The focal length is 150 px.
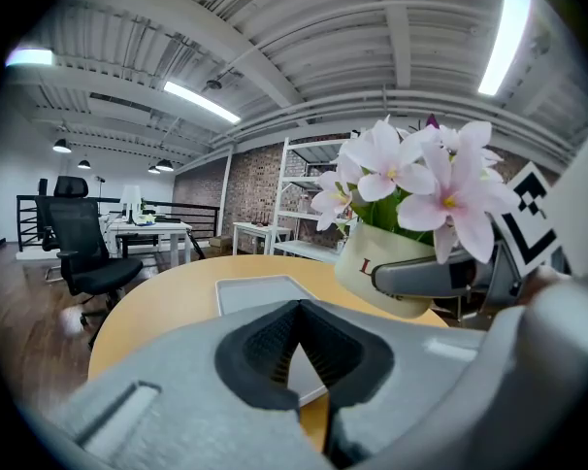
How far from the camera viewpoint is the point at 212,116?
227.9 cm

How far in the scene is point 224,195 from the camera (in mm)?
3265

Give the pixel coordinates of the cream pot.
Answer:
[363,250]

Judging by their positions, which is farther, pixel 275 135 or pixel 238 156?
pixel 238 156

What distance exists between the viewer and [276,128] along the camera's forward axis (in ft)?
8.236

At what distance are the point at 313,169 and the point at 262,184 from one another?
1109mm

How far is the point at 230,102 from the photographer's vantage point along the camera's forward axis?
2.033 m

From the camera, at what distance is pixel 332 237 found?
2104 mm

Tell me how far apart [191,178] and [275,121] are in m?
4.058

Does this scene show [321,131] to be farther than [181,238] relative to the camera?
No

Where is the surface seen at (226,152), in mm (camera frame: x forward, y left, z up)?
(3384, 1793, 2155)

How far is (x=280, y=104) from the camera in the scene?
1736 mm

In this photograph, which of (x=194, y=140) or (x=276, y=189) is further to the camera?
(x=194, y=140)

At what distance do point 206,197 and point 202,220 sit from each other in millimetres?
770

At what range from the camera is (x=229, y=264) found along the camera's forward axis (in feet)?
2.074

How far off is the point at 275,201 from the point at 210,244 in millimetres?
1766

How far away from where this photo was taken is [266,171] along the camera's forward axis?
8.962ft

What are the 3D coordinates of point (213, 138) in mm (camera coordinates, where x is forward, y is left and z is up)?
(2872, 1923, 2285)
